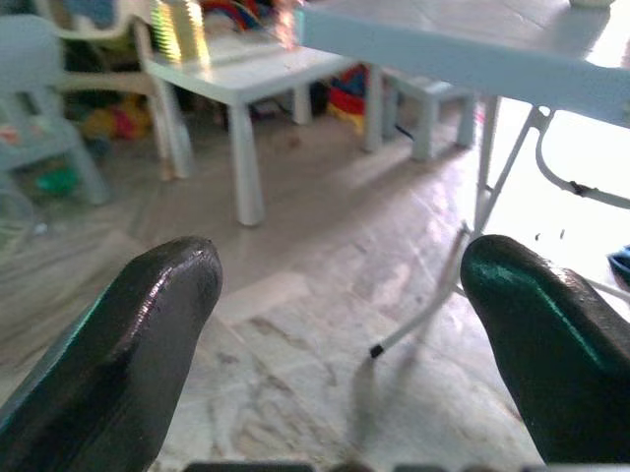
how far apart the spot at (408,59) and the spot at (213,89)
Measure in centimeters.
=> My estimate is 80.1 centimeters.
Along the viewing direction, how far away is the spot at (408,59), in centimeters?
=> Maybe 43.8 centimeters.
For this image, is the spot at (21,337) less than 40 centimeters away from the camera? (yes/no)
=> no
